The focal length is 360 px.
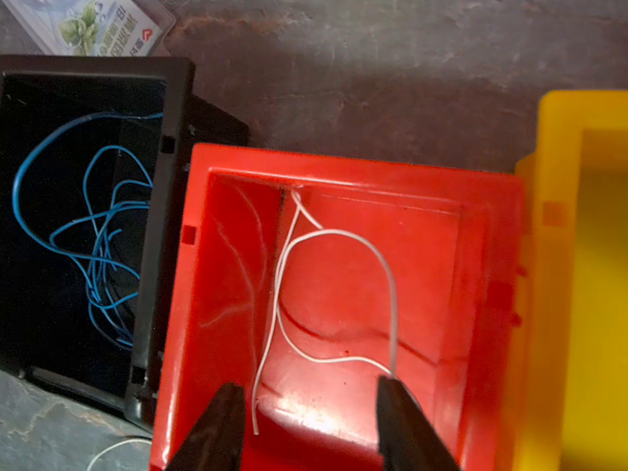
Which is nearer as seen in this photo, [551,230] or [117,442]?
[551,230]

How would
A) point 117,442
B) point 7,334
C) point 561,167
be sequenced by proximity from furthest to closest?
1. point 117,442
2. point 7,334
3. point 561,167

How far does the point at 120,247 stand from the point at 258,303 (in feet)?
0.370

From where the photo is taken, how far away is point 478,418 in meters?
0.116

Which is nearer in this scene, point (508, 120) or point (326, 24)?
point (508, 120)

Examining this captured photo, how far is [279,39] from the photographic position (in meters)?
0.211

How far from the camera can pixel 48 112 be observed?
19.5 centimetres

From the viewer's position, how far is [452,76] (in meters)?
0.185

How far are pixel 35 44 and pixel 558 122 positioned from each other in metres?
0.357

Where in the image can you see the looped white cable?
[337,233]

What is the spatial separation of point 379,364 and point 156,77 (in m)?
0.170

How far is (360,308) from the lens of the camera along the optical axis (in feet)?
0.656

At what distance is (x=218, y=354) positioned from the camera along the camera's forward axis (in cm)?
17.0

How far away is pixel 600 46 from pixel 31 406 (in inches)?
16.42

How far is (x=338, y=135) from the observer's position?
0.202 meters

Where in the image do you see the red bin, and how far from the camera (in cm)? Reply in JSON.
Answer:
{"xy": [351, 172], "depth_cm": 12.4}

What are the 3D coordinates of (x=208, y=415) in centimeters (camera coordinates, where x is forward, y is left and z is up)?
(8.4, 2.4, -3.7)

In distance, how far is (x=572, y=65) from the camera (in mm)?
170

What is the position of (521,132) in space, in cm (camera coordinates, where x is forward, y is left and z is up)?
(17.7, -10.3, 4.9)
